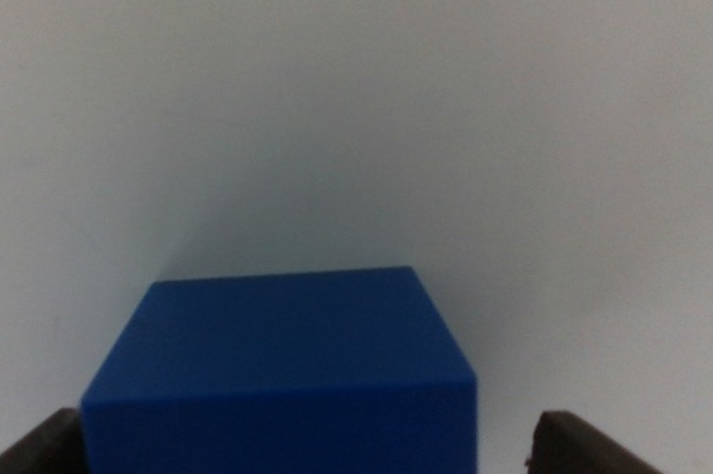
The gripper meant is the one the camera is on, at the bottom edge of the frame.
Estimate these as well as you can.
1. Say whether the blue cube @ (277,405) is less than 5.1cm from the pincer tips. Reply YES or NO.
YES
